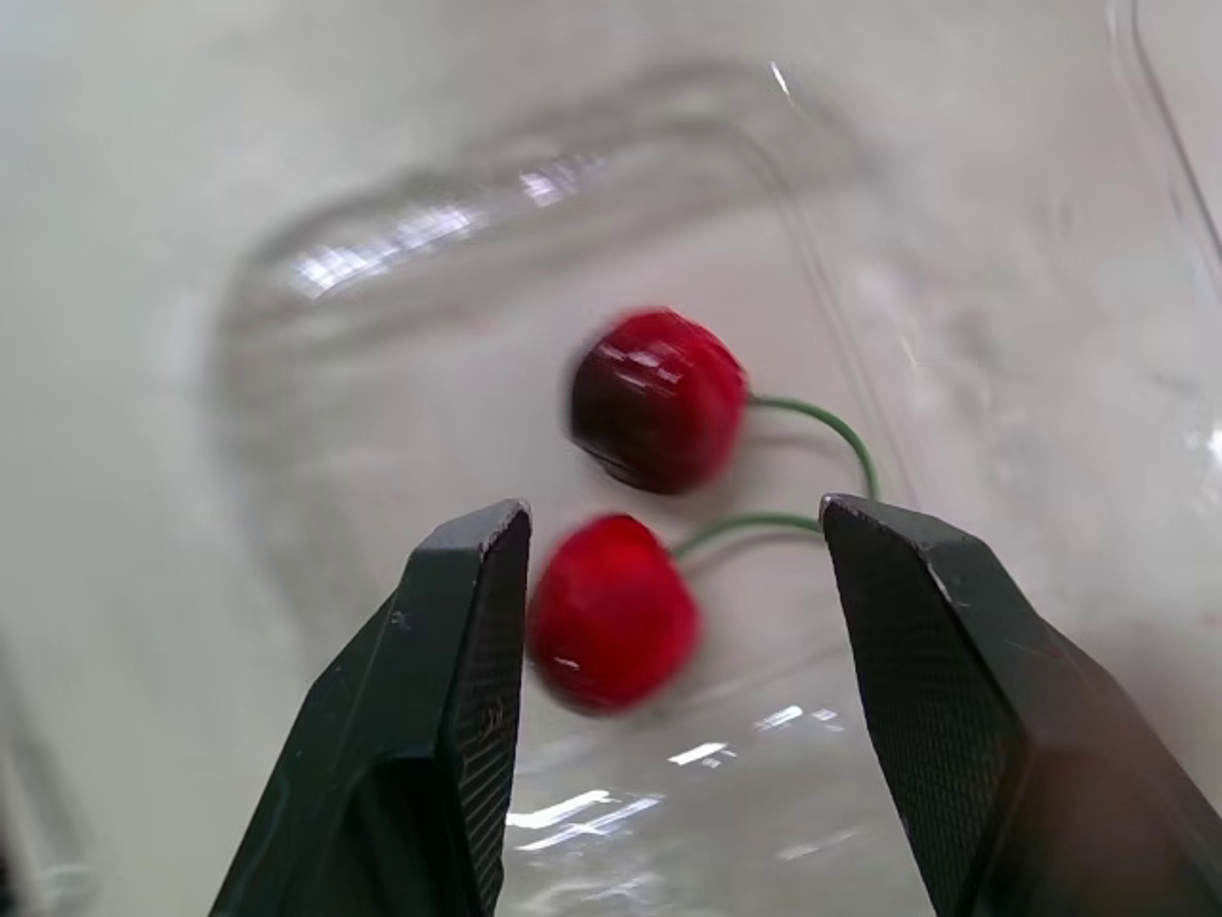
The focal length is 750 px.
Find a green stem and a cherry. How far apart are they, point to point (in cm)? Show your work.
Green stem: at (787, 520), depth ≈ 14.1 cm
Cherry: at (659, 386), depth ≈ 13.0 cm
Offset in the image plane ≈ 3.4 cm
Depth offset = 14.1 − 13.0 = 1.1 cm
Straight-line distance = √(offset in the image plane² + depth offset²) = √(3.4² + 1.1²) = 3.6 cm
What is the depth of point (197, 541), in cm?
14.2
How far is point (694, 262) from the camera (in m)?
0.141
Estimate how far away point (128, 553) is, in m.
0.142
